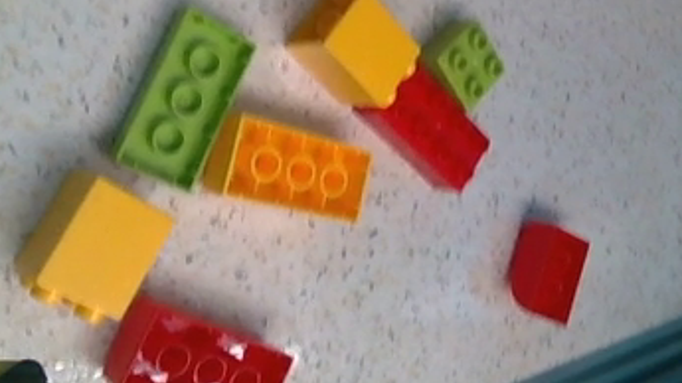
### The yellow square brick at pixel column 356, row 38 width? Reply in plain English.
Approximately 49 mm.

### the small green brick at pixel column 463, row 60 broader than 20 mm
yes

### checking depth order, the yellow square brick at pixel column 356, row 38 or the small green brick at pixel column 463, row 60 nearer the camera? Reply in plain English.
Pretty sure it's the yellow square brick.

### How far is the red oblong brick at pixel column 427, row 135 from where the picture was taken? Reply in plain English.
346 mm, roughly.

